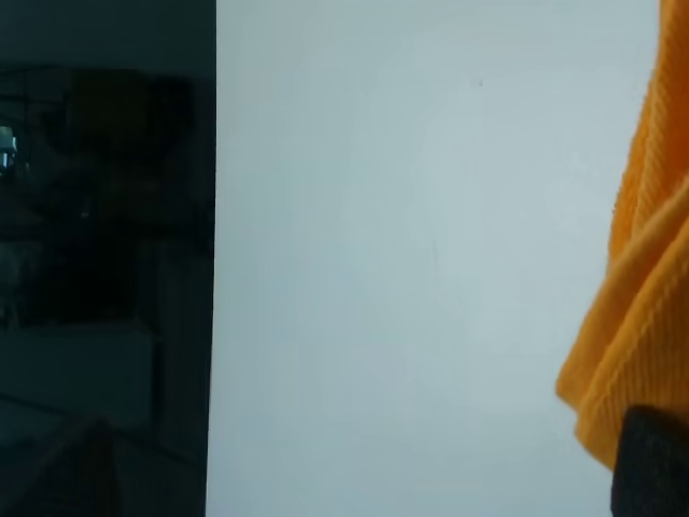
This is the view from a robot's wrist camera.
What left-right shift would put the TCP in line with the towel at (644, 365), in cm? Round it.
I'd say 5 centimetres right.
